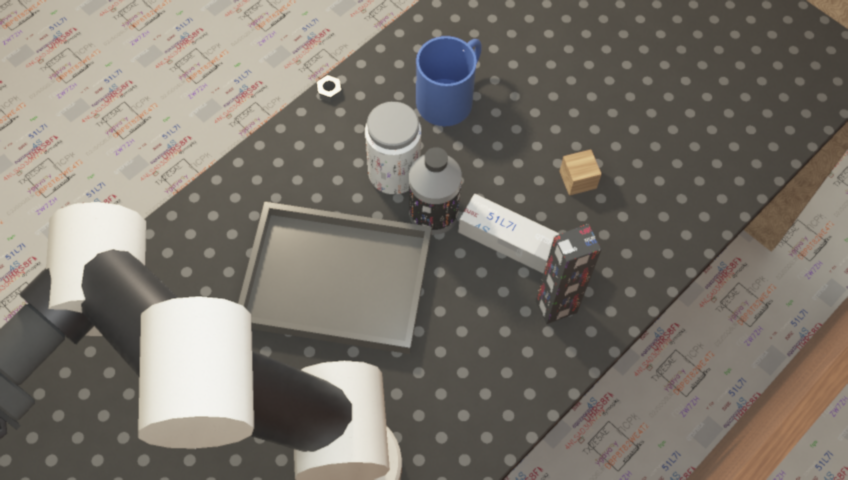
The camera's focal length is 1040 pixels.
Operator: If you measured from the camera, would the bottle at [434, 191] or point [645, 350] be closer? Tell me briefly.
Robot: Looks like the bottle at [434, 191].
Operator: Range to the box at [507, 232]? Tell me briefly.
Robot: About 1.40m from the camera.
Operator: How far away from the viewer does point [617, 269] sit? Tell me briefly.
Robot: About 1.43m from the camera.
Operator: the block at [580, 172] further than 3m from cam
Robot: No
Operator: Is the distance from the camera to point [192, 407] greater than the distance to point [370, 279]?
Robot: No
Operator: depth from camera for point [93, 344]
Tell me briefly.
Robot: Estimated at 1.37m.
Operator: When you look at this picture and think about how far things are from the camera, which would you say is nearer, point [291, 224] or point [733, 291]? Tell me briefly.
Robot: Point [291, 224], I think.
